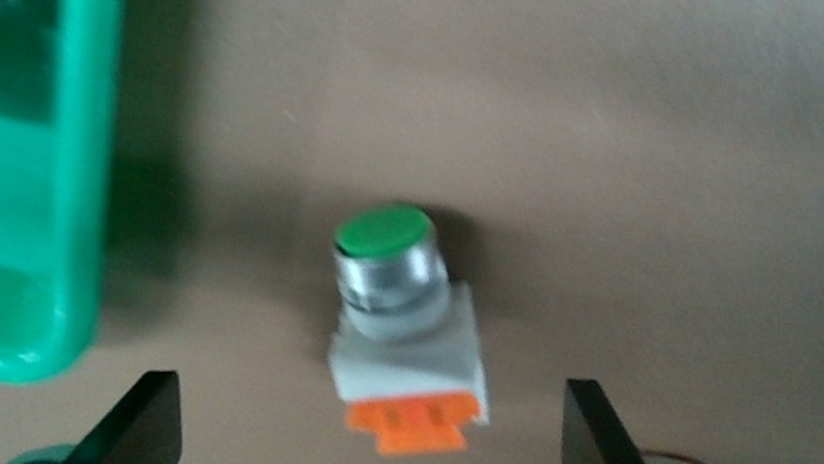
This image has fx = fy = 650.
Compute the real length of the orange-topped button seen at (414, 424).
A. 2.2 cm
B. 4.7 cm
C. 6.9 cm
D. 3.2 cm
D
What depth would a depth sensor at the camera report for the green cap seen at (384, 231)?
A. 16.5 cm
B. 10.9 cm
A
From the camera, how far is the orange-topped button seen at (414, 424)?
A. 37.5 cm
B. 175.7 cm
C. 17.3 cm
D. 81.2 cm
C
